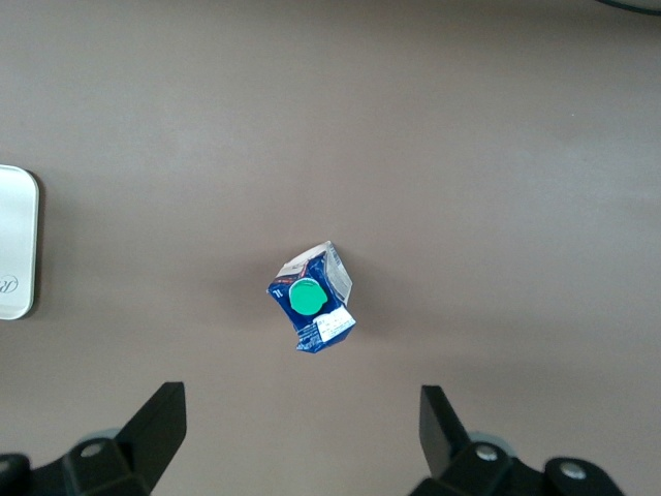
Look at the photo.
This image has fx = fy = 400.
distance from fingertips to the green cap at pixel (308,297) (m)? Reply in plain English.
roughly 0.208 meters
